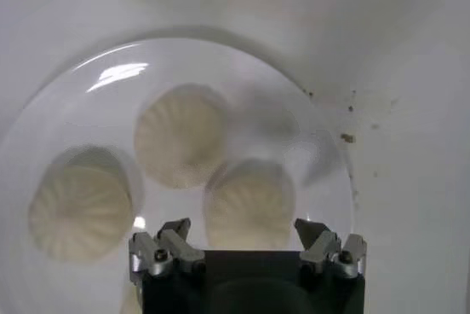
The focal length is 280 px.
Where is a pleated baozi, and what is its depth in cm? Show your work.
Pixel: (249, 205)
Edges: (204, 212), (291, 212)
Apparent size = 291 - 204 = 87 px
True size: about 8.4 cm
Distance from the camera = focal length * true size / apparent size = 280 * 8.4 / 87 = 27.0 cm
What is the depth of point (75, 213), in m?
0.223
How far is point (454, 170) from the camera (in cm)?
29.2
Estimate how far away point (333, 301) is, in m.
0.131
